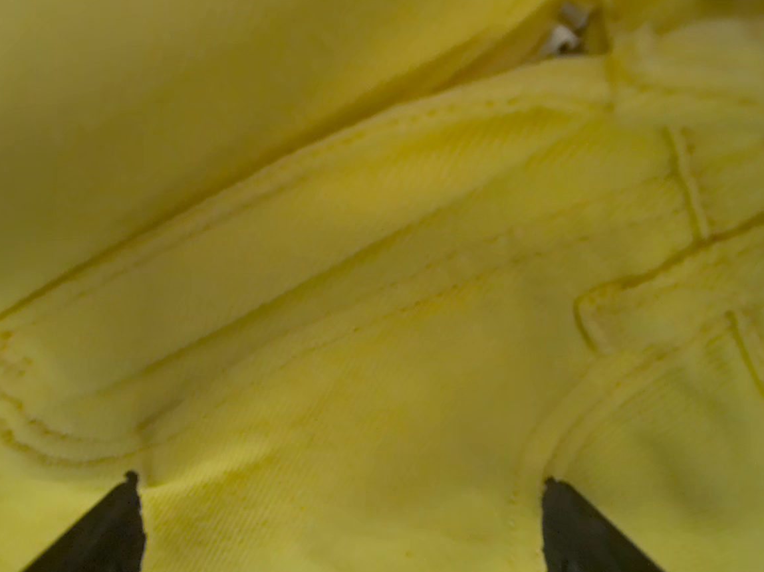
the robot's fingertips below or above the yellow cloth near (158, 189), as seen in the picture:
below
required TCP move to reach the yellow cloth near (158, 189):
left: 3.7 cm, up: 5.9 cm, forward: 2.7 cm
